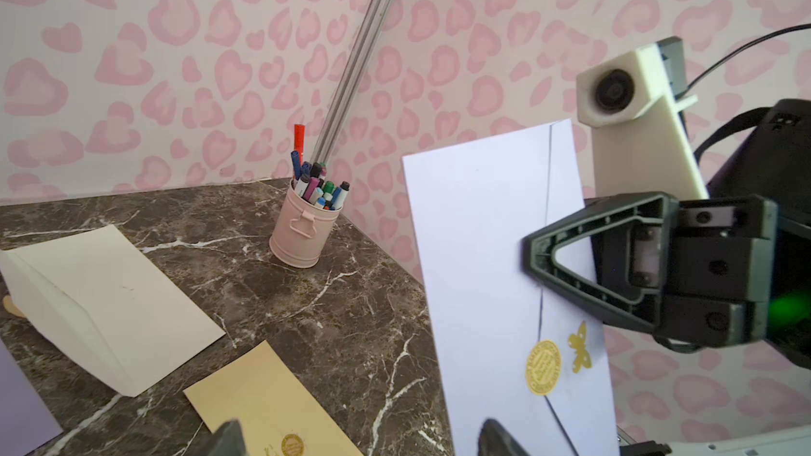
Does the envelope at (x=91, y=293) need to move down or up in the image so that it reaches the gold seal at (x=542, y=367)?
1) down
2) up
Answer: 1
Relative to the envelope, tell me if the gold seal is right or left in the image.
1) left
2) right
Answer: 2
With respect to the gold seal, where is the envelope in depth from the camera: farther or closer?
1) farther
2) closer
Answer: 1
